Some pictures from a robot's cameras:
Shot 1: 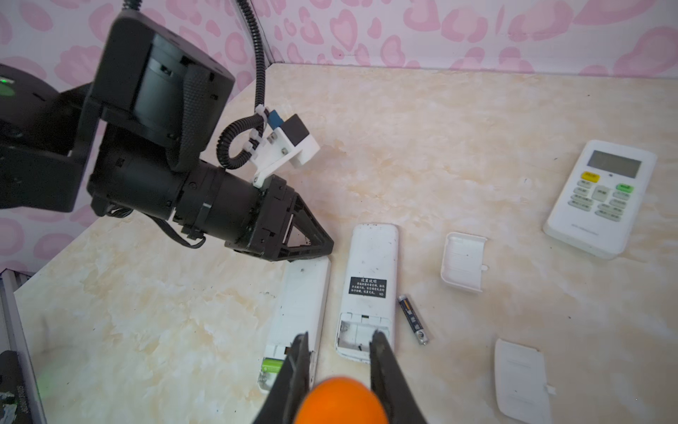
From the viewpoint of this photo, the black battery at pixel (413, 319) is 21.9 cm away.
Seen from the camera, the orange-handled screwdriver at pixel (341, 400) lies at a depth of 6.2 cm.
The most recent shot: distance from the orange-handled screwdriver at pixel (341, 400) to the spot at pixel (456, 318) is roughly 19.6 cm
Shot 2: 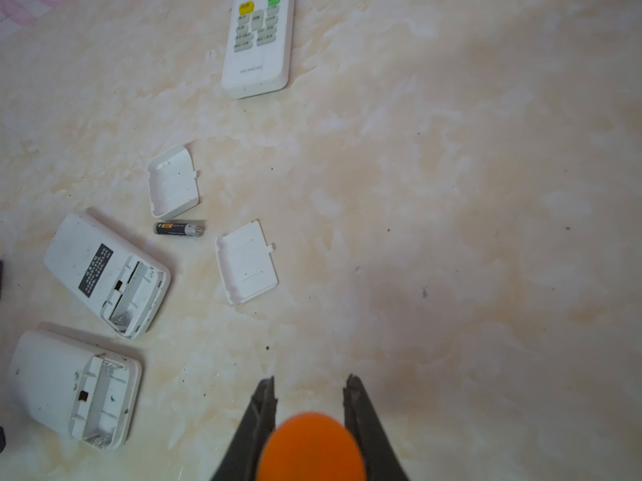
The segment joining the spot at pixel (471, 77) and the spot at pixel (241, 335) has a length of 21.5 cm.
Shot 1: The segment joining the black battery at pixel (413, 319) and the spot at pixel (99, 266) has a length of 49.1 cm.
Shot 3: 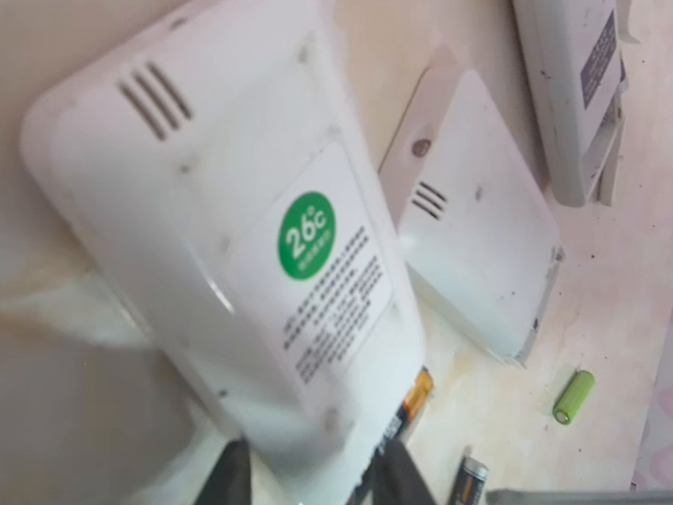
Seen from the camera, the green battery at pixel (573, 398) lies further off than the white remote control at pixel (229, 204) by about 24.1 cm.
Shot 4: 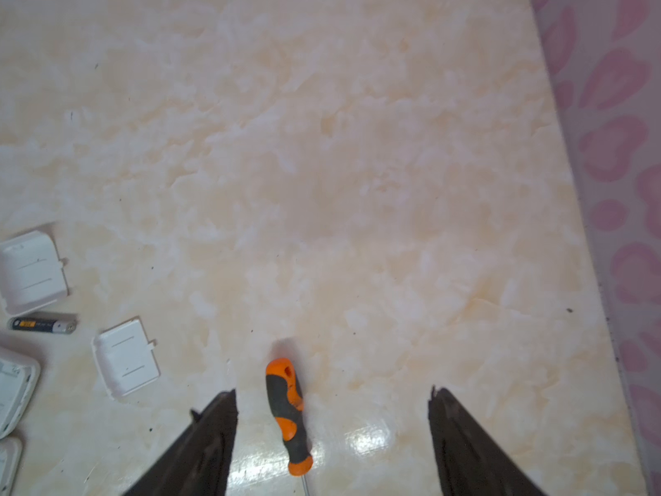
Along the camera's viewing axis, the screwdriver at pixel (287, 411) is 20.7 cm out.
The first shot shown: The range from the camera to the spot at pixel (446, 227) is 27.2 cm.
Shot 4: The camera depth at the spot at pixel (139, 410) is 21.7 cm.
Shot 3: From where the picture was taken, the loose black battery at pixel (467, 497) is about 22.3 cm away.
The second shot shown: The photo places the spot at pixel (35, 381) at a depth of 19.0 cm.
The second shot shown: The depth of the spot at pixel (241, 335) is 17.5 cm.
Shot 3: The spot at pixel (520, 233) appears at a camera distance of 16.3 cm.
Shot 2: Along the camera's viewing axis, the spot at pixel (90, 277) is 19.9 cm out.
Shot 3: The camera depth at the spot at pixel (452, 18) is 13.9 cm.
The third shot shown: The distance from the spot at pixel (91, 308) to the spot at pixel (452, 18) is 11.9 cm.
